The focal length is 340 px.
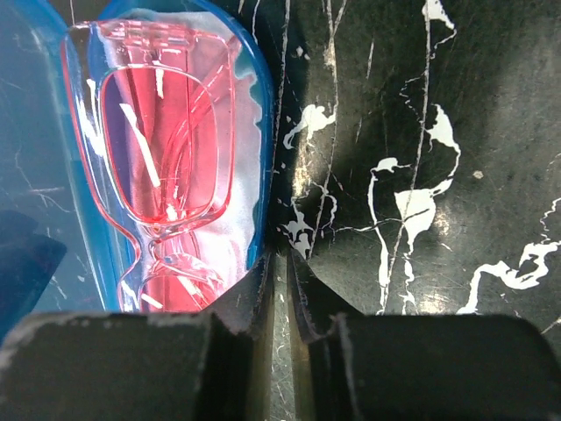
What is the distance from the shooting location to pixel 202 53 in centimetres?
10.3

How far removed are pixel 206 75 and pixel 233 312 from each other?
70 millimetres

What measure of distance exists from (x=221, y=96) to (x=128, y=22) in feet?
0.117

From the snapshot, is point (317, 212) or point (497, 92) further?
point (317, 212)

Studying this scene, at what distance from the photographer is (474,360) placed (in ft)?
0.102

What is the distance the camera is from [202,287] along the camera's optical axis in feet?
0.460

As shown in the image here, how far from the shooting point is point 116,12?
0.386 feet

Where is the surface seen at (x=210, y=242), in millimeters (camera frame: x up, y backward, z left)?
(-11, -129, 27)

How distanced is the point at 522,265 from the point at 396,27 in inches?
3.57

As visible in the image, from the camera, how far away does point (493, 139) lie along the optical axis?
0.103m

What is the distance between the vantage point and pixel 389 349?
3.7 cm

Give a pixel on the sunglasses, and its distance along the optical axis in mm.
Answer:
(167,141), 112 mm

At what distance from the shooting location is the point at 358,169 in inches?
4.81

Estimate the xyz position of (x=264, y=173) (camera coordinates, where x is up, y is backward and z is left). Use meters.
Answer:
(0.015, -0.124, 0.007)

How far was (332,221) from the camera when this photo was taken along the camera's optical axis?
0.448ft

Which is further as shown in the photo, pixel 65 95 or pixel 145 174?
pixel 65 95

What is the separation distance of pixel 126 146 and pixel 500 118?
118 mm

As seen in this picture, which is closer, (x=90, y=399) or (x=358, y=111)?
(x=90, y=399)
